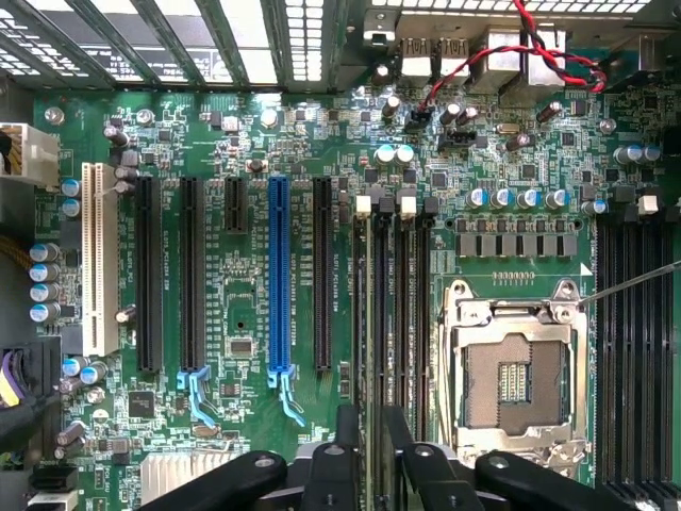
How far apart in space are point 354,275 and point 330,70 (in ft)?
0.307

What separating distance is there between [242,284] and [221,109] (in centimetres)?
8.6

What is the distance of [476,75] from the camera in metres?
0.193

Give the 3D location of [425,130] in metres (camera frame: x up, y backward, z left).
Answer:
(0.065, -0.208, -0.042)

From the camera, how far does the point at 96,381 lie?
0.194 metres

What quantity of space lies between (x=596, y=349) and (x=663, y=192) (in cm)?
8.9

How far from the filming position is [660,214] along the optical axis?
199mm

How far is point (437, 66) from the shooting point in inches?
7.69

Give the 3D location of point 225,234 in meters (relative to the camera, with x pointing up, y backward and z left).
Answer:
(0.012, -0.202, 0.055)

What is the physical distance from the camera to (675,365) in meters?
0.214

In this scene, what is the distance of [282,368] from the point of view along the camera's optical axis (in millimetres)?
195

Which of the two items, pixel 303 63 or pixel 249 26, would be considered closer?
pixel 249 26

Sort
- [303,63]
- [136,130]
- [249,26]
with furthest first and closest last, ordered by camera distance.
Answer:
[136,130]
[303,63]
[249,26]

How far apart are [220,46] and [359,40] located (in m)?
0.064

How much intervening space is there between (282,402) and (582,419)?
0.499 feet

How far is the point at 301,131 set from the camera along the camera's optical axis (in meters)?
0.204

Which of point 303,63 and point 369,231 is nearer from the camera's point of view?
point 303,63

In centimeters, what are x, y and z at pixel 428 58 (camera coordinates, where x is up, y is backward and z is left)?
(9.3, -19.1, -4.1)

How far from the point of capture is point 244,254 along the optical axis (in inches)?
7.99

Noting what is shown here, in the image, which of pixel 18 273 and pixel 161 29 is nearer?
pixel 161 29

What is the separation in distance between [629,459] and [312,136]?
0.229 meters

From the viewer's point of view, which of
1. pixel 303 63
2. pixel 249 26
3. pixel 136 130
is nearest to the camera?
pixel 249 26

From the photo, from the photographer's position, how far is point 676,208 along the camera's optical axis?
198mm
